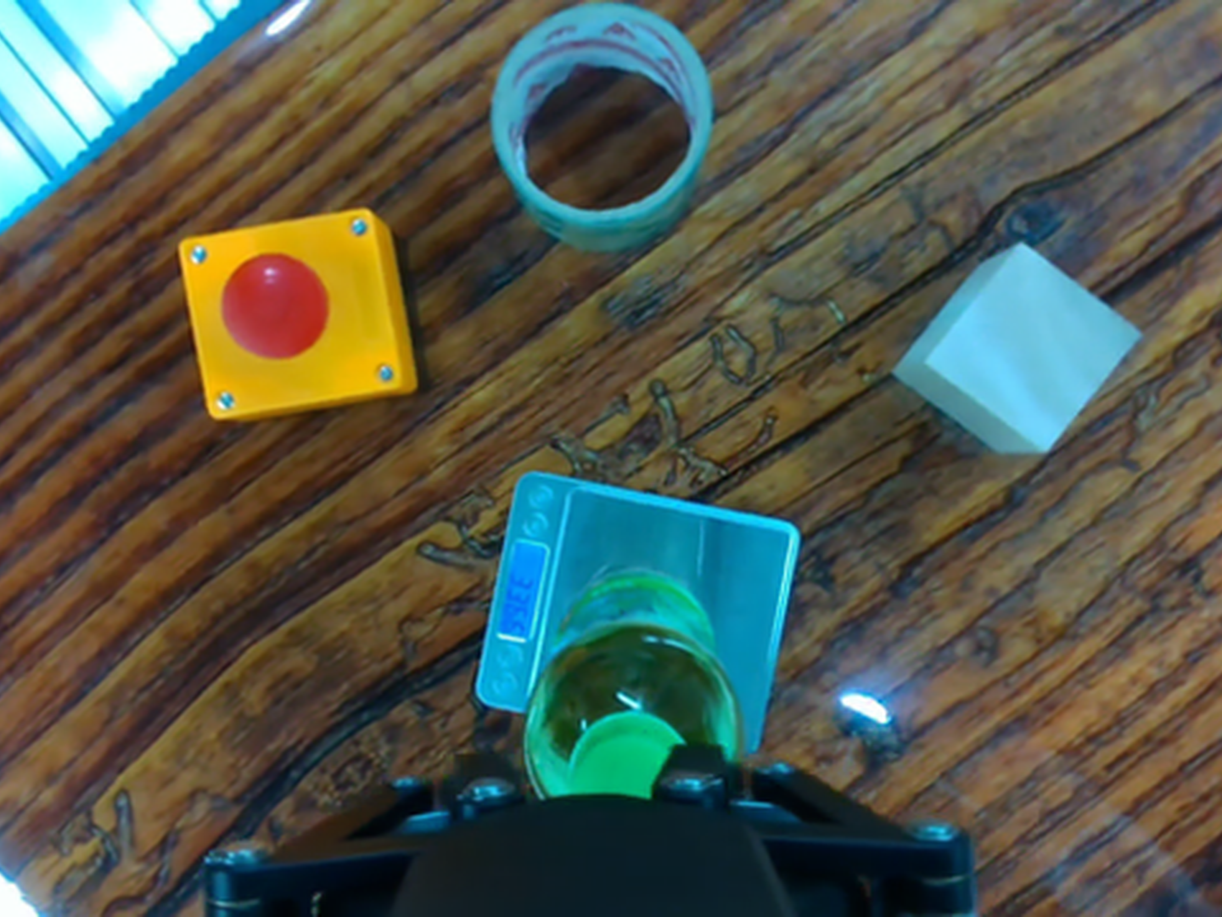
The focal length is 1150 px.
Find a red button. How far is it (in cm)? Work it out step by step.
Pixel: (276, 304)
Edges: (222, 306), (327, 306)
Span in pixels = 327 - 222 = 105 px
True span ~ 3.8 cm
Distance from the camera = focal length * true span / span in pixels = 1150 * 3.8 / 105 = 41.6 cm
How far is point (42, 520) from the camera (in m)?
0.518
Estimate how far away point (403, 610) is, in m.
0.515
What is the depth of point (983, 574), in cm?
50.6
